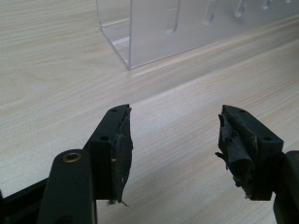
In this photo, of pixel <161, 203> and pixel <292, 160>, the one closer to the camera is pixel <292, 160>.
Measured from the camera, the farther of pixel <230, 123> and pixel <156, 40> is pixel <156, 40>.
Pixel <232, 196> lies at roughly 12.9 centimetres from the camera.
The distance between the camera and pixel <199, 198> comes out to 12.7 centimetres.
The estimated depth of pixel <100, 166> from the camera is 7.4 centimetres.
